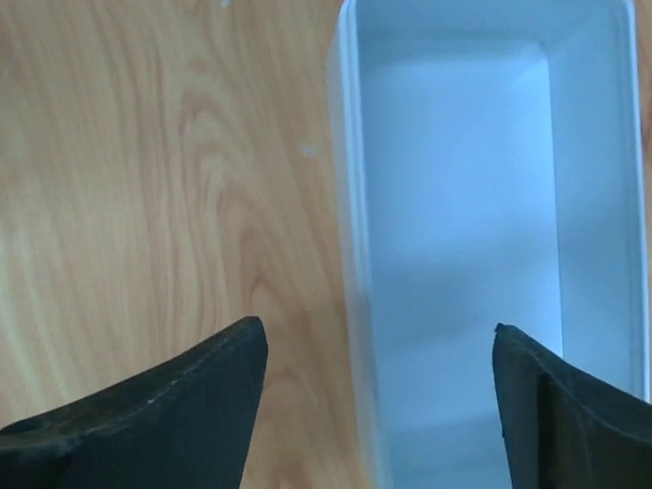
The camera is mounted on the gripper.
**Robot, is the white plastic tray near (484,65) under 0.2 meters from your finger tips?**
Yep.

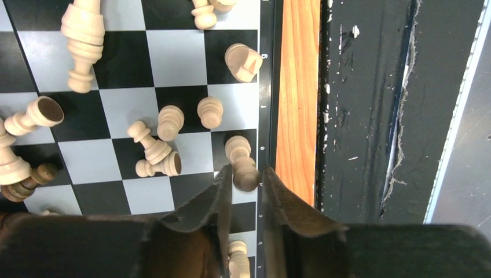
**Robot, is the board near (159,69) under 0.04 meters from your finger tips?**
Nope.

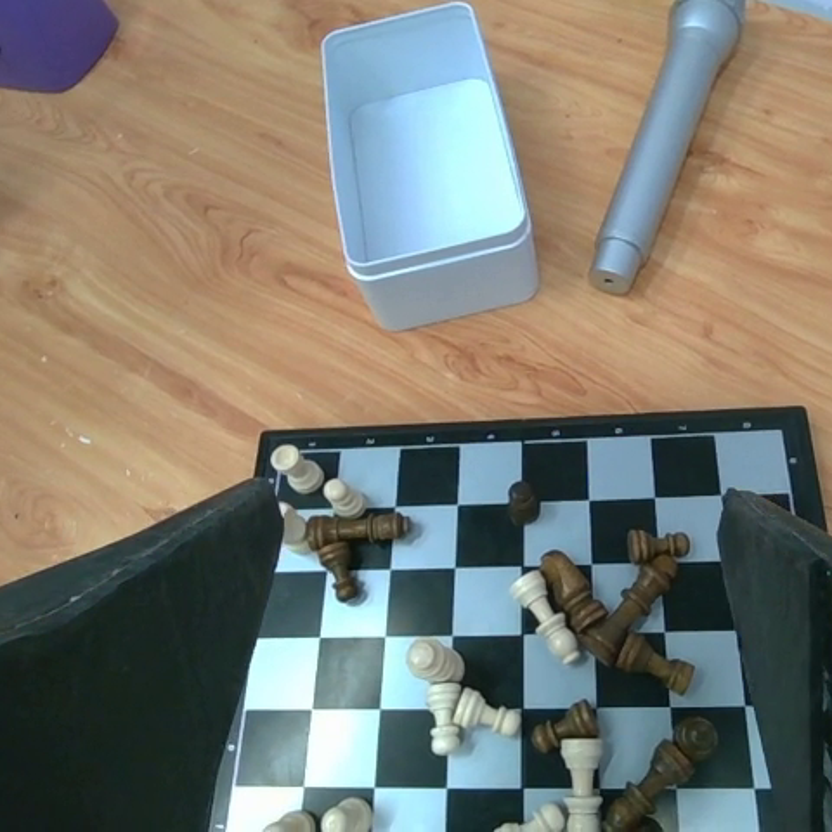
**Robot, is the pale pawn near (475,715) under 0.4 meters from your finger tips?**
Yep.

